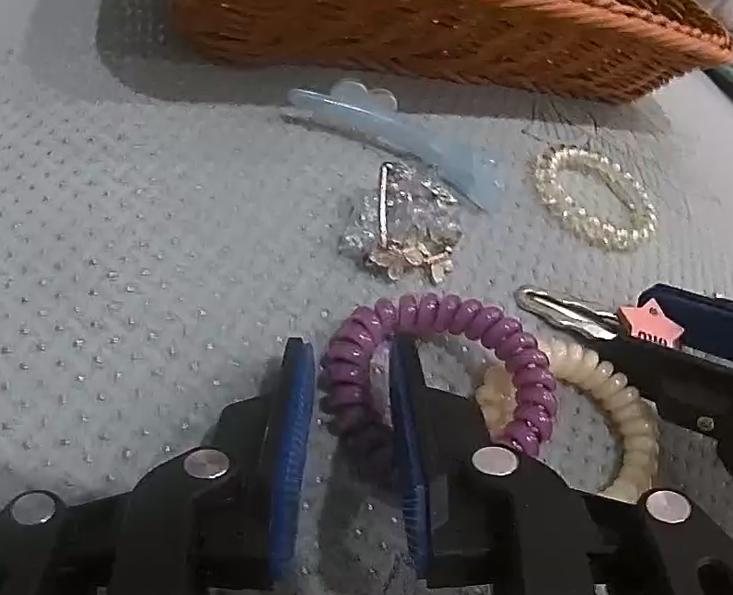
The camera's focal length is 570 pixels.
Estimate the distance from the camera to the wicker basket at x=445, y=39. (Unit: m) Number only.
0.196
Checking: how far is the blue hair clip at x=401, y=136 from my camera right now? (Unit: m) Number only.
0.181
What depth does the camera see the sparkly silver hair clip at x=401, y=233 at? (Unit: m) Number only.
0.164
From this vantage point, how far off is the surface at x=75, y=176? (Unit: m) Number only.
0.144
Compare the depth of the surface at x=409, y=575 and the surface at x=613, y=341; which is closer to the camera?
surface at x=409, y=575
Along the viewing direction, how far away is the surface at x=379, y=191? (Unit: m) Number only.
0.164
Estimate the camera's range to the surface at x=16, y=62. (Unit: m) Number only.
0.163
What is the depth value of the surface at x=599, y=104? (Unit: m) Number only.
0.263
